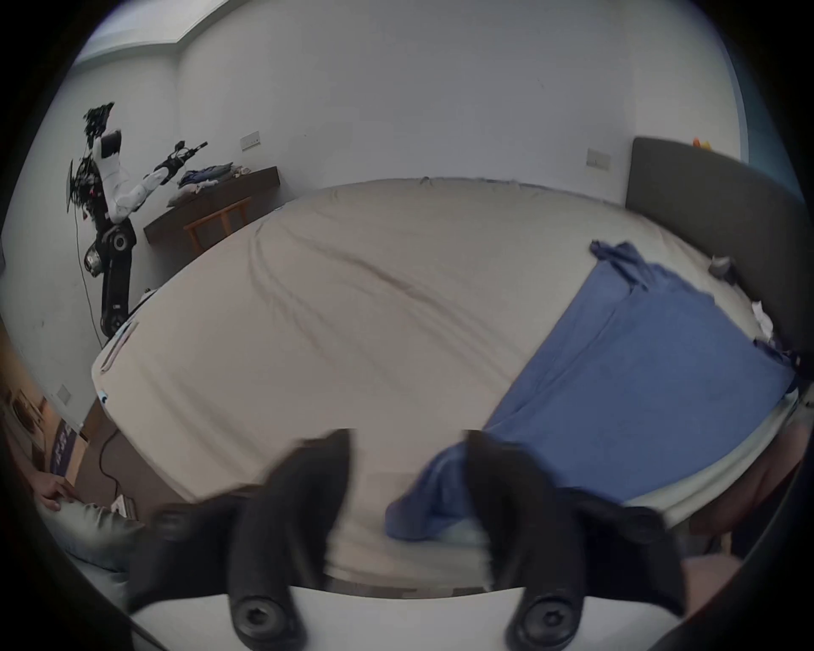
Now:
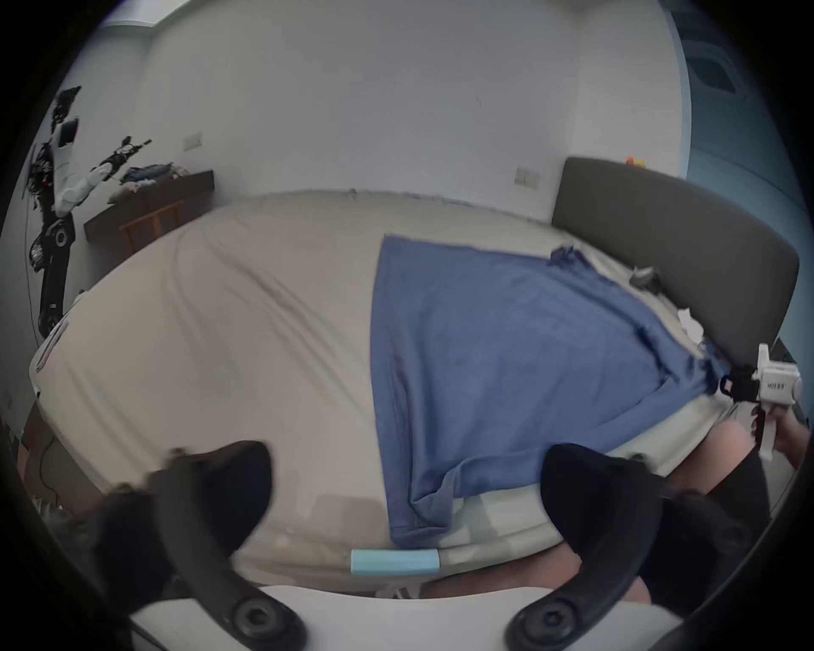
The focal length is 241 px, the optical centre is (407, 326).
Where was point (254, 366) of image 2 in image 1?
[408, 364]
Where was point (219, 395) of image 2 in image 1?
[372, 398]
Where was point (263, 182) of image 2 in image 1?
[331, 175]
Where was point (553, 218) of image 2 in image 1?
[626, 199]
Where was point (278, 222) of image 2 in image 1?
[365, 212]
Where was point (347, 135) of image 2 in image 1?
[413, 123]
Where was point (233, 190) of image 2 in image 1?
[300, 184]
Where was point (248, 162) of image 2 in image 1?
[313, 157]
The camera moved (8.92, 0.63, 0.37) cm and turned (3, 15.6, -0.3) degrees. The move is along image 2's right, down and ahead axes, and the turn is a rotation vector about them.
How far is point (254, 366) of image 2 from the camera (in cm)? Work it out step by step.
Match in image 1: (408, 364)
Lens distortion: too large to triangulate
Depth ≈ 19.9 cm
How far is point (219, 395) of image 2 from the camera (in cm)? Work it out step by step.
Match in image 1: (372, 398)
Lens distortion: too large to triangulate
Depth ≈ 16.7 cm
